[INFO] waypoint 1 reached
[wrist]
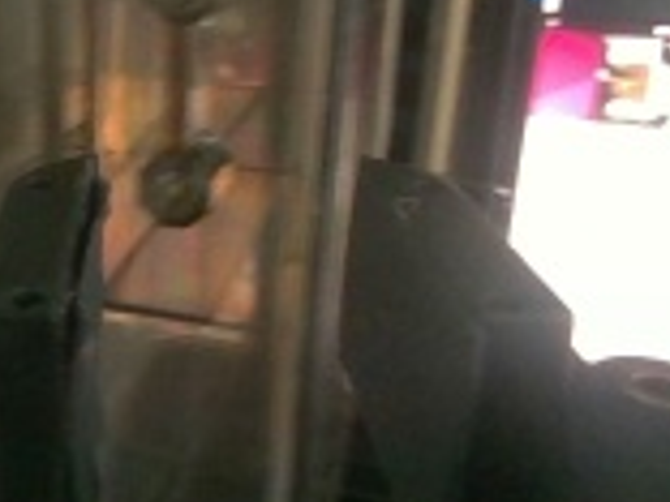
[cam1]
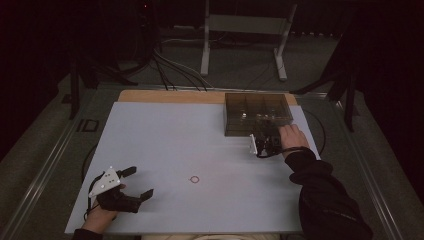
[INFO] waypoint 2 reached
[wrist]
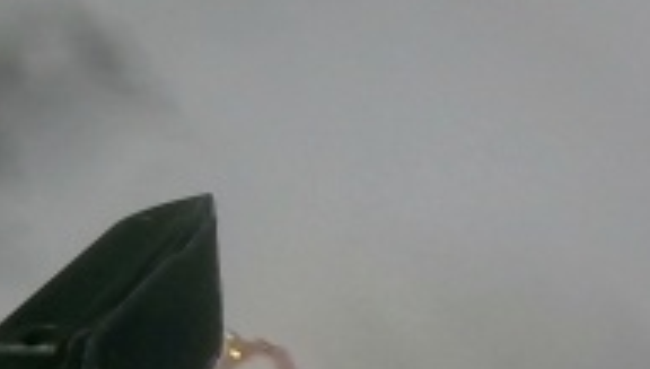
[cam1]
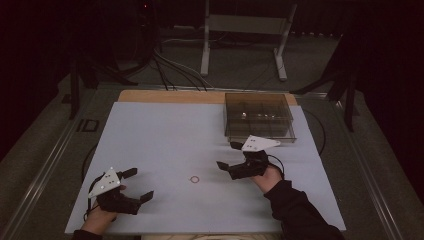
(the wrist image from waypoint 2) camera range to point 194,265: 8.6 centimeters
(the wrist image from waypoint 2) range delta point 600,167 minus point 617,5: -8.3 centimeters
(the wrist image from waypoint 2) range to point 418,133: 30.9 centimeters
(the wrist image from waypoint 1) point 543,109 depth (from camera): 166.3 centimeters
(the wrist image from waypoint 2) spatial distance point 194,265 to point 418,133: 23.1 centimeters
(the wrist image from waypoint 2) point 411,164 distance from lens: 29.5 centimeters
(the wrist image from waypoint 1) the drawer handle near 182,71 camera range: 9.8 centimeters
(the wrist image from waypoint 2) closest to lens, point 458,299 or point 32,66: Point 458,299
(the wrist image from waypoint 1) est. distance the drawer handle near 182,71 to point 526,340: 4.5 centimeters
